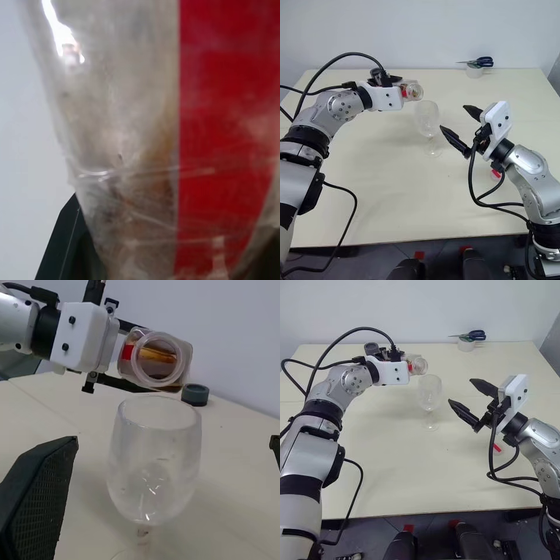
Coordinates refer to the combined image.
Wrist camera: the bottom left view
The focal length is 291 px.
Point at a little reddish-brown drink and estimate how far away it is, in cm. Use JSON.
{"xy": [156, 355], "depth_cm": 21.1}
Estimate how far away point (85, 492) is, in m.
0.361
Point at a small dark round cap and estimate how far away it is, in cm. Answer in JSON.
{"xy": [195, 394], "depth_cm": 64.4}
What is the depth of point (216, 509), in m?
0.358
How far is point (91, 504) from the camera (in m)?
0.343
